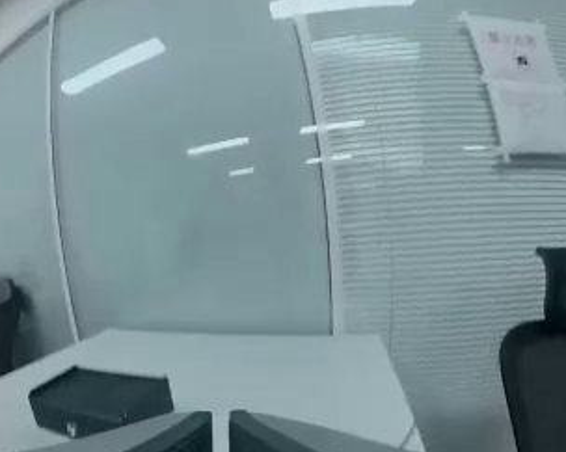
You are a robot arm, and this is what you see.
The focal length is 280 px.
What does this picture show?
It shows a white table with a dark box on it in an office-like room, seen from just behind a gripper.

What's the distance from my viewpoint to the spot at (237, 151)?
That's 0.882 m.

If I'm looking through this camera, how far away is the case located at (101, 398)?
Close to 0.353 m.

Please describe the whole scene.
A white table stands in front of frosted glass panels and a section with horizontal blinds, with a dark, low box on its left side. A black chair is at the right edge and part of another dark object shows at the left edge. Papers are fixed to the wall at the upper right, and the tips of a gripper show at the bottom.

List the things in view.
Table, dark box, black chair, glass panels, blinds, papers, gripper tips

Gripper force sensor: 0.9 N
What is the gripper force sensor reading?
0.9 N

Give the 3D distance separating the spot at (295, 279) and the spot at (237, 151).
It comes to 0.438 m.

